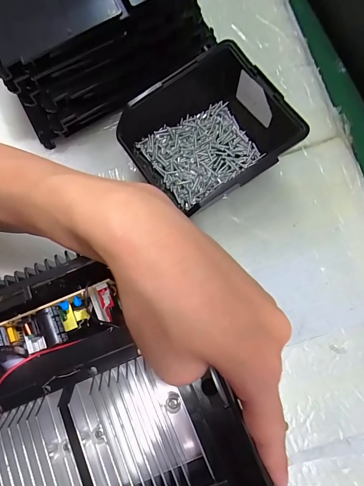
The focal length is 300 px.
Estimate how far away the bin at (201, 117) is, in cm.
28.1
